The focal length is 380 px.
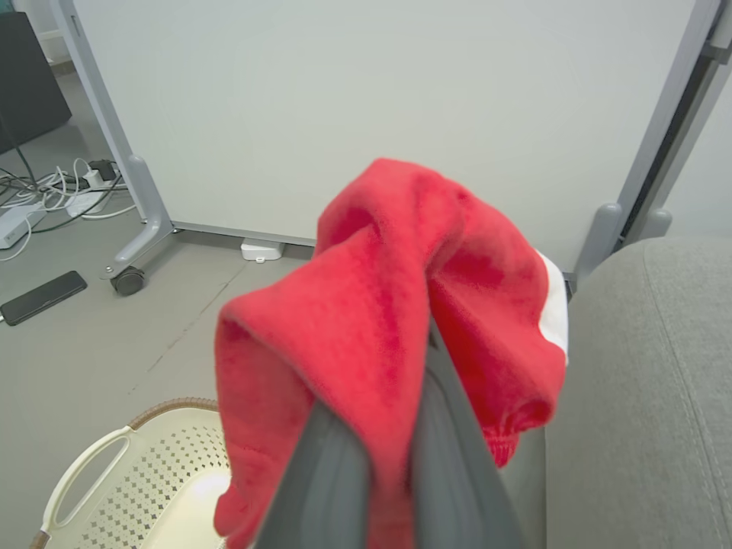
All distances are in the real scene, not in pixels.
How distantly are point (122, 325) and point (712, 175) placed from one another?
109.9cm

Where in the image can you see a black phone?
[43,297]

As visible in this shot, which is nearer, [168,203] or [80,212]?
[168,203]

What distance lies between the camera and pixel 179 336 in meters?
0.746

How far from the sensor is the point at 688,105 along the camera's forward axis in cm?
48.2

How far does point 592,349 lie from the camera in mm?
345

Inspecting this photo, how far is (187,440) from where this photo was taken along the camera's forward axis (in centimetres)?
49.1

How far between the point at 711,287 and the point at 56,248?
1.324m

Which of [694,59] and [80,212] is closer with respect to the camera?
[694,59]

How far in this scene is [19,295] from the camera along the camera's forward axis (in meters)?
0.870

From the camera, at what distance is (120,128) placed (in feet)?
2.594

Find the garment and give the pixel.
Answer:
(398, 289)

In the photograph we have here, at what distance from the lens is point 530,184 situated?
24.44 inches

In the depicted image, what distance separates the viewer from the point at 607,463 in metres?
0.264

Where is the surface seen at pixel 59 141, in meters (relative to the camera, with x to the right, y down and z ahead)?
(-1.345, -0.584, 1.665)

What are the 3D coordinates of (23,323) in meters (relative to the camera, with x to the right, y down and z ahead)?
(-0.717, 0.103, 0.800)

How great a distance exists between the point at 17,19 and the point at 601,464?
92.32 inches

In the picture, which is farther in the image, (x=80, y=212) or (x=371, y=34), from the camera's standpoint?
(x=80, y=212)

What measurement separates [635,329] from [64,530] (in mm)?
581
